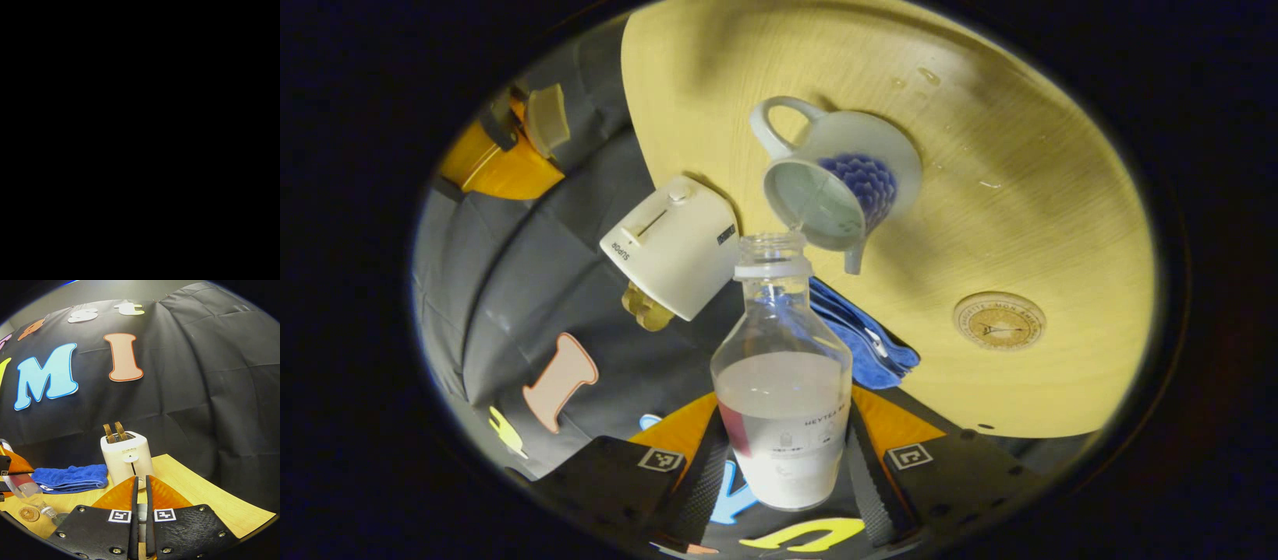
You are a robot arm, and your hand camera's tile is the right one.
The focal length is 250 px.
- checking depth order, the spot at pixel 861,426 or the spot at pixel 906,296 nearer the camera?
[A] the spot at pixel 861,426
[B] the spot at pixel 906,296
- A
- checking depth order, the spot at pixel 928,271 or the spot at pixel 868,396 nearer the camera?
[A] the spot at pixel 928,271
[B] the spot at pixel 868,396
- B
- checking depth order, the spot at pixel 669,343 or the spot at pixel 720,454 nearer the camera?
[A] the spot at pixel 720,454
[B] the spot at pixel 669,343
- A
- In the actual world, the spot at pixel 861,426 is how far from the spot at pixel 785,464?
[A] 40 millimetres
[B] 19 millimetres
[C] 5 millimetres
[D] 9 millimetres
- A
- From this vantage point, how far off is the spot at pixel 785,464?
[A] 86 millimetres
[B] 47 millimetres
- A
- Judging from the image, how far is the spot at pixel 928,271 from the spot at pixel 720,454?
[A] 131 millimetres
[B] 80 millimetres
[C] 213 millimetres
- C
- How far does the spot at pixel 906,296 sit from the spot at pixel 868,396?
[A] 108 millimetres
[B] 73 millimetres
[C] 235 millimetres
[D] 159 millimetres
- D
